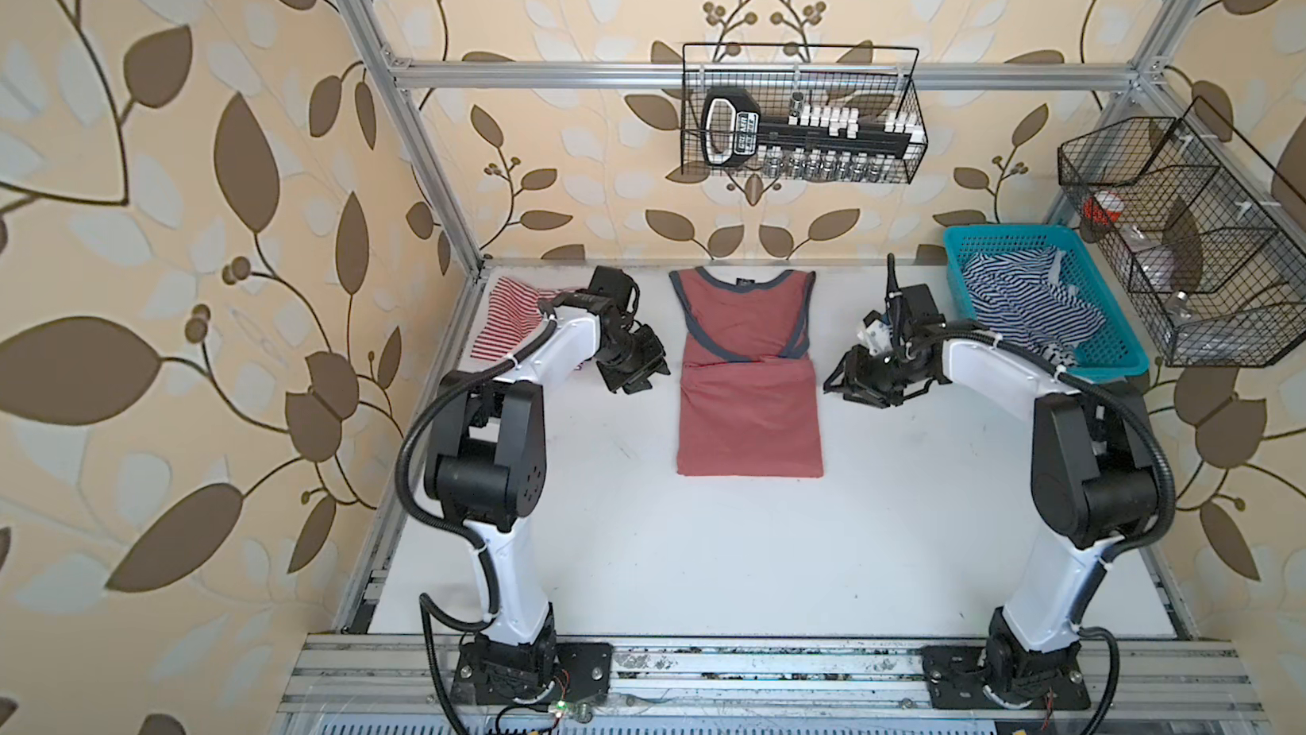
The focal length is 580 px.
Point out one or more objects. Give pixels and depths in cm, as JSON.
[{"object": "aluminium front rail", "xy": [390, 676], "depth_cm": 77.0}]
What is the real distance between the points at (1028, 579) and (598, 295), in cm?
60.6
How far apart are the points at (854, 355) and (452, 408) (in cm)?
56.3
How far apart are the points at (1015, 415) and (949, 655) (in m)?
0.381
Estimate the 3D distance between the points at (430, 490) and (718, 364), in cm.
58.5
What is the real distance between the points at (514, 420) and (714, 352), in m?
0.585
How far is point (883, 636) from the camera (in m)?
0.790
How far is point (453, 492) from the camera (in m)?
0.528
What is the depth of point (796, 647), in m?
0.787
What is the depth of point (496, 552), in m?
0.565
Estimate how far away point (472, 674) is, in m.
0.750
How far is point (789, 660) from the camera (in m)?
0.776
